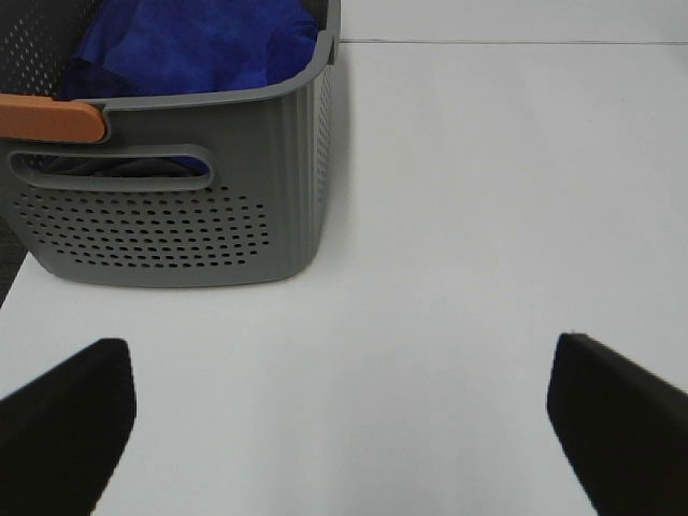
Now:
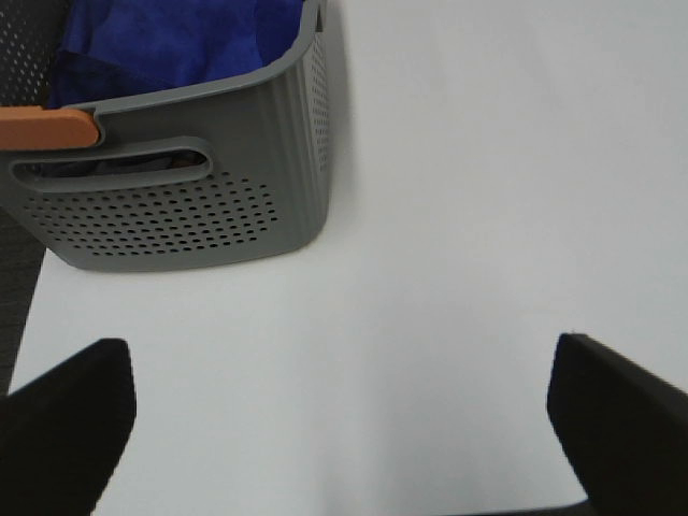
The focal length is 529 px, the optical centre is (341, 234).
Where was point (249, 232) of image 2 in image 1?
[239, 254]
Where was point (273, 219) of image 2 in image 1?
[265, 243]
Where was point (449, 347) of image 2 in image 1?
[431, 391]
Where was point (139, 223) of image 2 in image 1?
[129, 231]
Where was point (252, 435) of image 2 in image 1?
[217, 465]
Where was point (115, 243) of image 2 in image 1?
[100, 251]
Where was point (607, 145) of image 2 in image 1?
[595, 210]
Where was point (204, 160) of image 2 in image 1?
[206, 171]
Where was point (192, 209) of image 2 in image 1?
[185, 222]
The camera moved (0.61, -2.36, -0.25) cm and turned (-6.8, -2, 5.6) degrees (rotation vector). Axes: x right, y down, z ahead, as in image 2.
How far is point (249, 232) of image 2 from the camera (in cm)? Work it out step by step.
Same point in image 1: (239, 254)
Lens distortion: small
Corrected for the turn = (239, 254) rotated by (6.8, 2, -5.6) degrees = (257, 200)
Parallax in y = 200 - 232 = -32 px
Pixels from centre = 200 - 234 = -34 px
Depth = (focal length × move down - pixels from centre × move ahead) / parallax = (529 × (-2.36) - (-34) × (-0.25)) / (-32) = (-1248.44 - 8.5) / (-32) = -1256.94 / (-32) = 39.3 cm
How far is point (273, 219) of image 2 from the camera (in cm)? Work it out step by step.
Same point in image 1: (265, 243)
Lens distortion: small
Corrected for the turn = (265, 243) rotated by (6.8, 2, -5.6) degrees = (282, 187)
Parallax in y = 187 - 219 = -32 px
Pixels from centre = 187 - 234 = -47 px
Depth = (focal length × move down - pixels from centre × move ahead) / parallax = (529 × (-2.36) - (-47) × (-0.25)) / (-32) = (-1248.44 - 11.75) / (-32) = -1260.19 / (-32) = 39.4 cm
